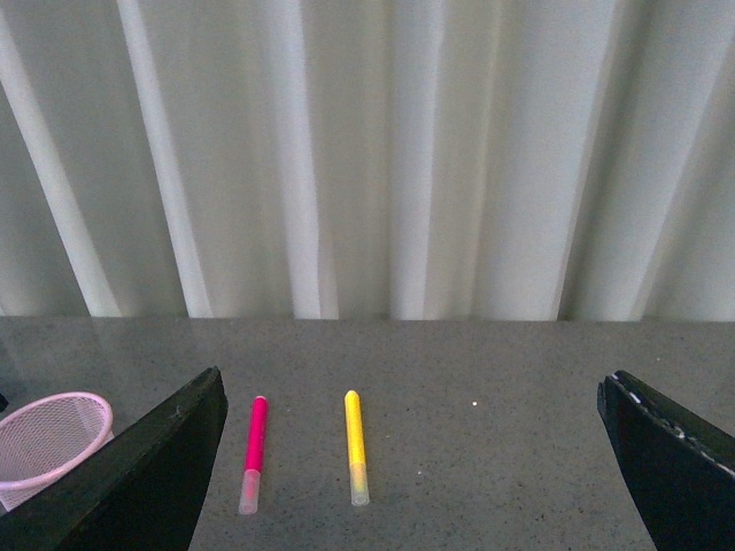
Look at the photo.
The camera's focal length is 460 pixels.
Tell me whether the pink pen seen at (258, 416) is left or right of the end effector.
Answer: left
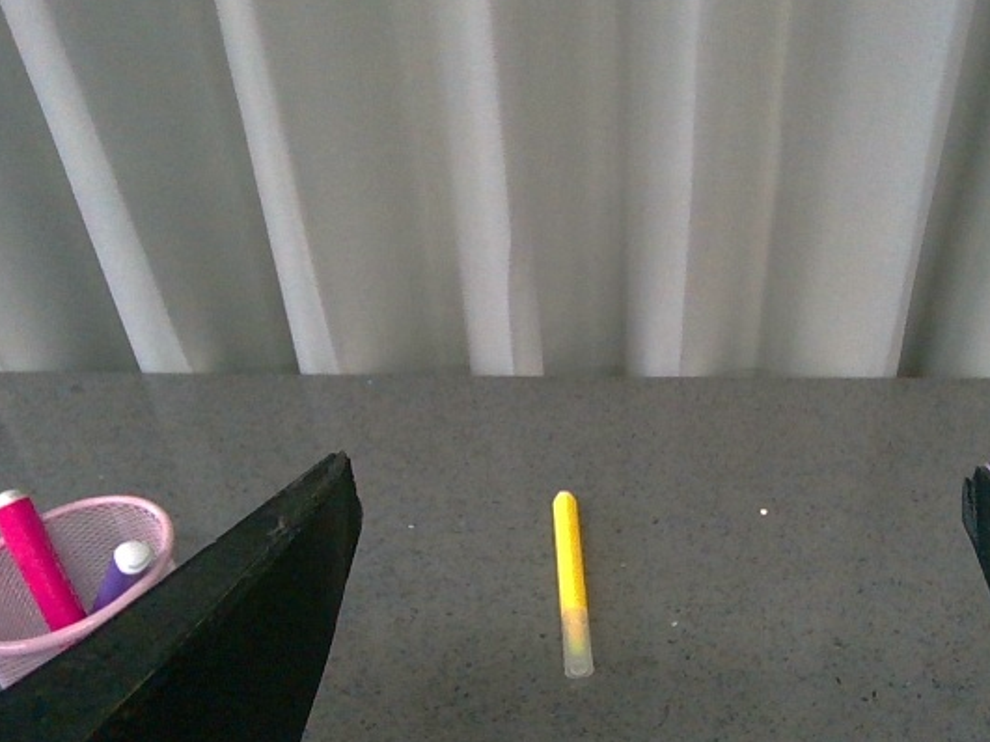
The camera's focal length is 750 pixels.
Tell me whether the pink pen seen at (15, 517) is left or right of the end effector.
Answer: left
